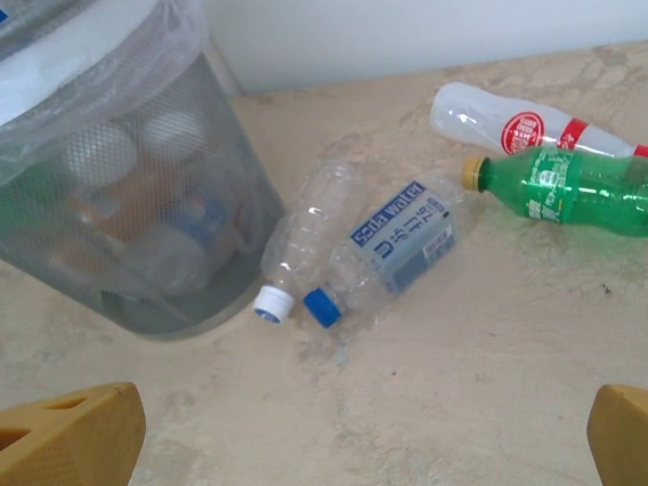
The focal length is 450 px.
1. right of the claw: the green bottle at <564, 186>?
Yes
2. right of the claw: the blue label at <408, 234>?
Yes
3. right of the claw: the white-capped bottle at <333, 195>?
No
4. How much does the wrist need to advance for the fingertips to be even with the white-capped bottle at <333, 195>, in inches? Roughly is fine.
The white-capped bottle at <333, 195>: 13 inches.
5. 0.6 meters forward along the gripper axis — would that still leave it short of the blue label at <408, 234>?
No
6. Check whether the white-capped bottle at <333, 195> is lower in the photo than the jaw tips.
No.
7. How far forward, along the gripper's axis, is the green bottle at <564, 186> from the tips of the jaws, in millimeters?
Estimated 262 millimeters.
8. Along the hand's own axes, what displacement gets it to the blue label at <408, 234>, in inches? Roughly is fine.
The TCP reaches the blue label at <408, 234> after a tool-frame translation of 1 inch right, 3 inches down and 10 inches forward.
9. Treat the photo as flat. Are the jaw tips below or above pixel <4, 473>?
In the photo, the jaw tips are above pixel <4, 473>.
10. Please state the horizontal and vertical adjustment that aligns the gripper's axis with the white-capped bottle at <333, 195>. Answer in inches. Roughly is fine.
Move the gripper 1 inch to the left and 3 inches down.
